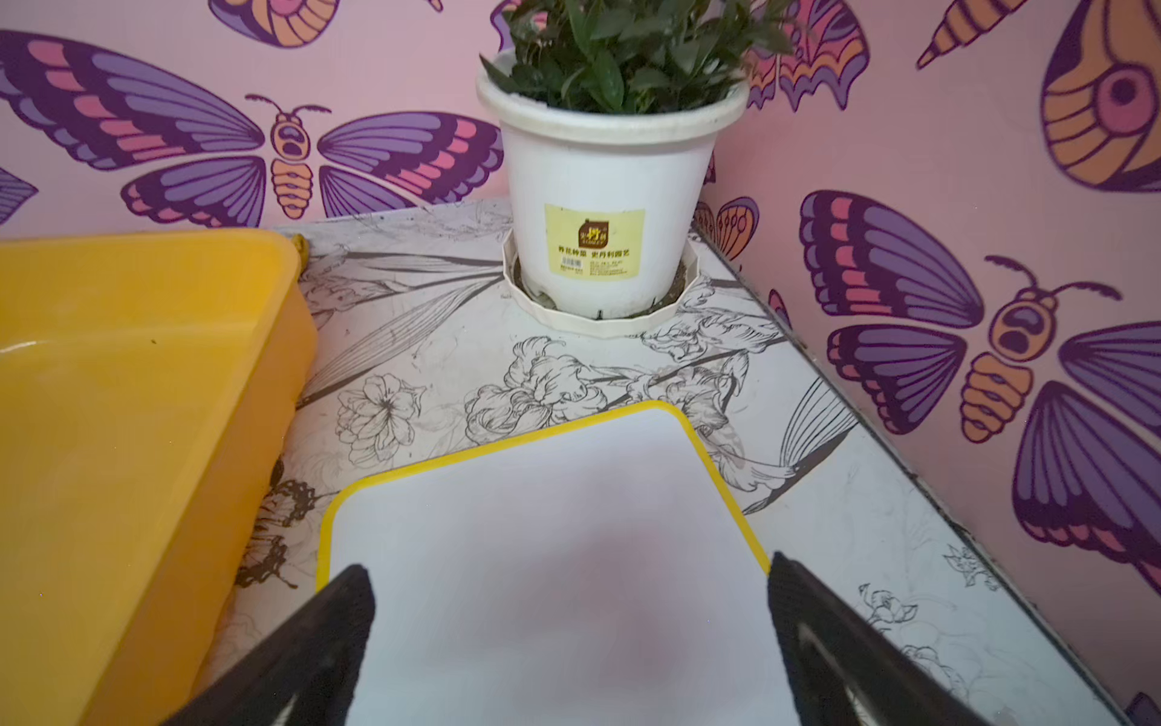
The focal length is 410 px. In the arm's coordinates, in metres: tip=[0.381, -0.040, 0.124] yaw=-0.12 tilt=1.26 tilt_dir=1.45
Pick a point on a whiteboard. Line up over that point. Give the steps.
Whiteboard: pixel (558, 555)
Where the gripper would land: (574, 686)
Offset right in the picture: about -0.008 m
Offset up in the picture: about 0.049 m
Picture right, in the arm's axes = (cos(yaw), sin(yaw)) = (cos(-0.12), sin(-0.12)) = (0.993, -0.120)
Picture up, in the arm's axes = (-sin(yaw), cos(yaw)) = (0.120, 0.993)
Move = offset right * picture right + offset up * picture up = -0.008 * (0.993, -0.120) + 0.049 * (0.120, 0.993) = (-0.002, 0.050) m
Goal = tip + move = (0.381, -0.040) + (-0.002, 0.050) = (0.379, 0.010) m
Distance to move = sqrt((-0.002)^2 + 0.050^2) = 0.050 m
Lined up to begin with (within 0.02 m)? 0.050 >= 0.02, so no
